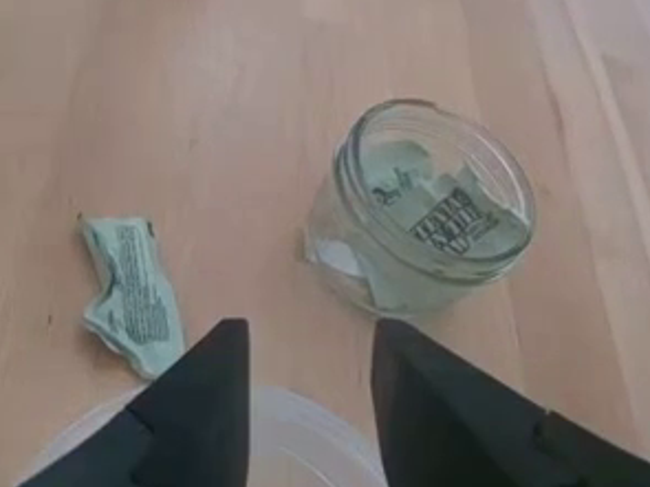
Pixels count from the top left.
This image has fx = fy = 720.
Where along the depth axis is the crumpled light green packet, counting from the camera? 23.2 cm
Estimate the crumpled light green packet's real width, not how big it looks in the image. 2.6 cm
